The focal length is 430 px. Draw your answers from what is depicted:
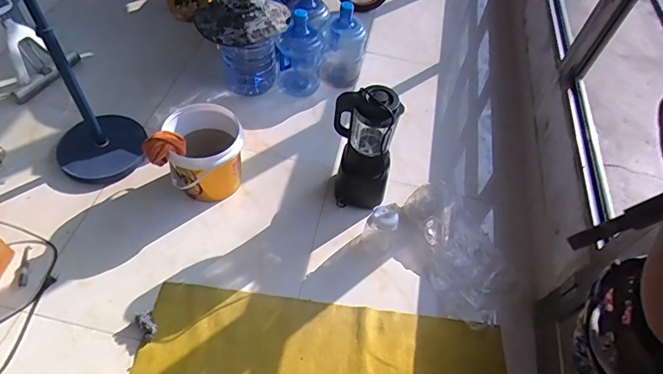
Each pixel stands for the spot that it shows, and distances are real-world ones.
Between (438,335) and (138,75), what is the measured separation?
1603mm

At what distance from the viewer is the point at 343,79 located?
1960 mm

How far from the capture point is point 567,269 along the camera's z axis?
1.268 m

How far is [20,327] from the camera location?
118.5 centimetres

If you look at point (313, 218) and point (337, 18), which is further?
point (337, 18)

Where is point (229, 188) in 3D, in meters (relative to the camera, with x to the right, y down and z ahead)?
(-0.360, 0.007, 1.508)

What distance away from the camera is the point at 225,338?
4.008 feet

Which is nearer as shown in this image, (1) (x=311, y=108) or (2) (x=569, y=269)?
(2) (x=569, y=269)

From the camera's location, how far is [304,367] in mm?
1193

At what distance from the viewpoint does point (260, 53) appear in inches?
72.82

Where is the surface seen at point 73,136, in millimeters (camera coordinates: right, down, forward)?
(-930, -180, 1546)

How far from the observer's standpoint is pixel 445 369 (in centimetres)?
119.8

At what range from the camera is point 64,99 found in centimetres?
170.7

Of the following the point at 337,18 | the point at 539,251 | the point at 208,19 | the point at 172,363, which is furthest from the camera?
the point at 337,18

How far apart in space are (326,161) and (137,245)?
0.734 metres

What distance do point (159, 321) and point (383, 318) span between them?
0.654 meters

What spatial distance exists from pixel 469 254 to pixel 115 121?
1381 millimetres

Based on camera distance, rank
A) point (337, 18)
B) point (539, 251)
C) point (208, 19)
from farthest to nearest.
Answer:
point (337, 18) → point (208, 19) → point (539, 251)

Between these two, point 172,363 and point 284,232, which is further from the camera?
point 284,232

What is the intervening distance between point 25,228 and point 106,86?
73.3 centimetres

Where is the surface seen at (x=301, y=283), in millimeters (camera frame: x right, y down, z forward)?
(-97, 311, 1384)

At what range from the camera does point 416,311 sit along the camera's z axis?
1.359m

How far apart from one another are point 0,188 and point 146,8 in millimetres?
1196
